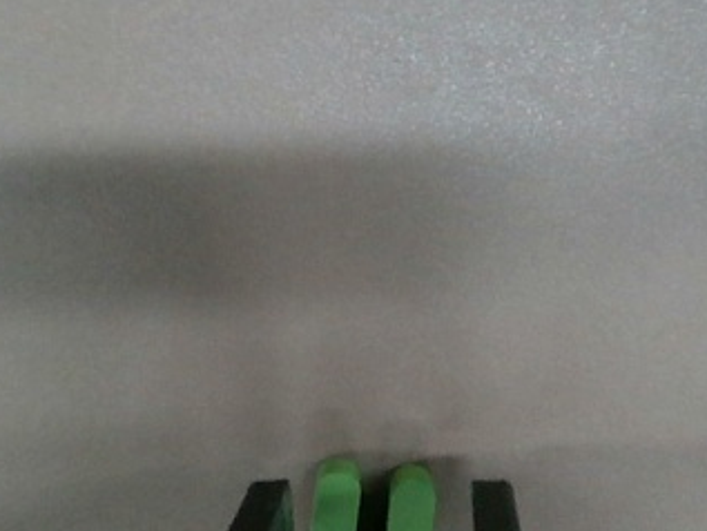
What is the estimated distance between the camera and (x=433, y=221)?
6.56 inches

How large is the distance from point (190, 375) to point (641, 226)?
9.3 cm

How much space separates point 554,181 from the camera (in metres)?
0.165

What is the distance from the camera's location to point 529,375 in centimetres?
17.1

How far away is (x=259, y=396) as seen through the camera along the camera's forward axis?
17.2 centimetres

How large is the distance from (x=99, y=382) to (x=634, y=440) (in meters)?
0.106

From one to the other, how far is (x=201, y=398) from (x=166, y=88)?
0.060 m

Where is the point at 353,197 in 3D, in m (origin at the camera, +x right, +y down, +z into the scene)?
(0.000, -0.013, 0.166)

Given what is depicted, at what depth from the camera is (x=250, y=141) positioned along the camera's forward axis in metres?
0.165

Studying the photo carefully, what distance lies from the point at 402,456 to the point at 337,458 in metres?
0.013

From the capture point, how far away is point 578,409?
0.564 ft

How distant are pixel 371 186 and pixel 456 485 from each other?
0.204 feet

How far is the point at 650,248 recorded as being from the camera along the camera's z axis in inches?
6.57

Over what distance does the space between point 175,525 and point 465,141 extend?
0.094 meters

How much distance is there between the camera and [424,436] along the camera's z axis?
17.3 centimetres

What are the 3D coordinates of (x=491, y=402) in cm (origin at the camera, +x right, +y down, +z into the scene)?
(2.8, 2.7, 17.2)

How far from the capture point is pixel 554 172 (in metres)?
0.165

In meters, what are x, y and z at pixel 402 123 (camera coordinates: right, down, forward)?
(0.010, -0.027, 0.164)
